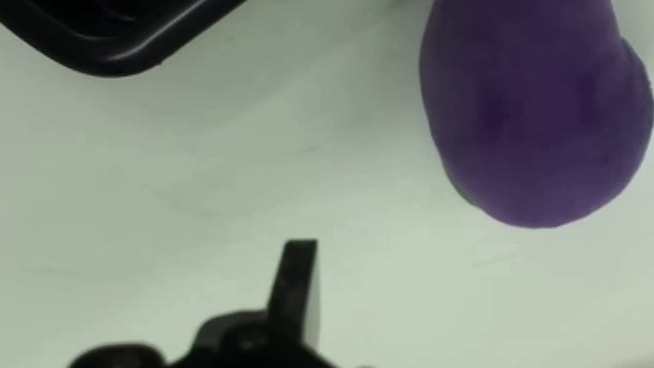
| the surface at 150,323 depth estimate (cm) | 32 |
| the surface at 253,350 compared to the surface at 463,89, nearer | surface at 253,350 |
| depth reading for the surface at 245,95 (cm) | 28 |
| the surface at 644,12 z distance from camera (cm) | 24 |
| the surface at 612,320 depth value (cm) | 28 |
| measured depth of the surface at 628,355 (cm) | 28 |
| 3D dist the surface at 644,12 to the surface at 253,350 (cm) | 19 |
